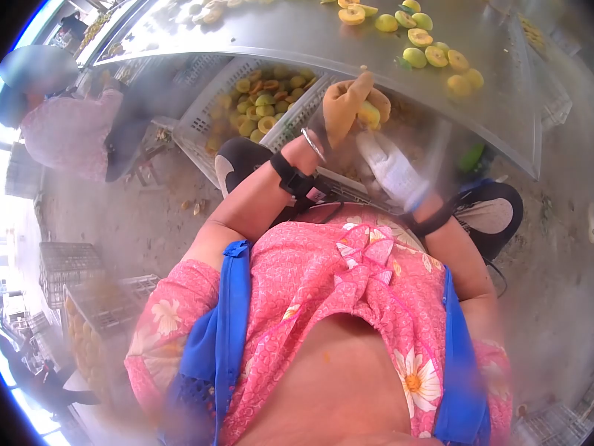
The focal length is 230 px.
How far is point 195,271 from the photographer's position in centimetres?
20.3

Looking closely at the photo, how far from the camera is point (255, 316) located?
0.512 ft

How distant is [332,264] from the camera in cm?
21.6

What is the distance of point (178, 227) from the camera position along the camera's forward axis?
3.134 feet

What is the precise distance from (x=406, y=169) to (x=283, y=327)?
26.9 centimetres

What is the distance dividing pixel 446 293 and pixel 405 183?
0.541 ft

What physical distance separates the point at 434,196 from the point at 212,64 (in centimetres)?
115.7

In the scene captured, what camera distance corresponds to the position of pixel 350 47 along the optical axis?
43.4cm

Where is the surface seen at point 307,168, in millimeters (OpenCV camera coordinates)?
(15, -82, 333)

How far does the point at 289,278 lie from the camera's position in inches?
8.00

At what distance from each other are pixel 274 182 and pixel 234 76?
2.121 ft

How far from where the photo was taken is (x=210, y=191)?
918 millimetres

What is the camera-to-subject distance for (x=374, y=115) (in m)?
0.30

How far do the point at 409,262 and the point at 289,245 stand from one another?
14.2cm

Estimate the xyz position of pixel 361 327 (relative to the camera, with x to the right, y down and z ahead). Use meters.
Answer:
(0.054, 0.089, 0.172)

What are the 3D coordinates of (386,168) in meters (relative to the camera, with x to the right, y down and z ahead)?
(0.124, -0.075, 0.292)

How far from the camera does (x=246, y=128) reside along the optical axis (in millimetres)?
676
